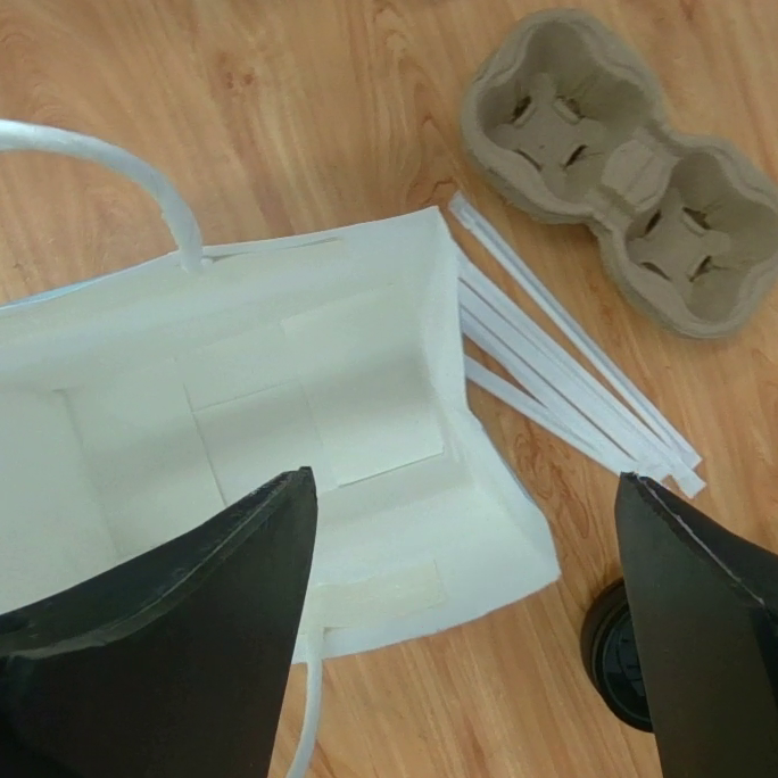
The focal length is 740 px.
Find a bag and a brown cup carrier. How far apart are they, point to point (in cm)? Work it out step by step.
Bag: at (106, 433), depth ≈ 41.8 cm
Brown cup carrier: at (581, 155), depth ≈ 45.6 cm
Gap across the image ≈ 32.7 cm
Depth gap = 45.6 − 41.8 = 3.8 cm
Distance = √(gap across the image² + depth gap²) = √(32.7² + 3.8²) = 32.9 cm
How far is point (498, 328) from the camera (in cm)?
47.1
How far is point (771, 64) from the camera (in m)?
0.495
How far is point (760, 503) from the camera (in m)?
0.512
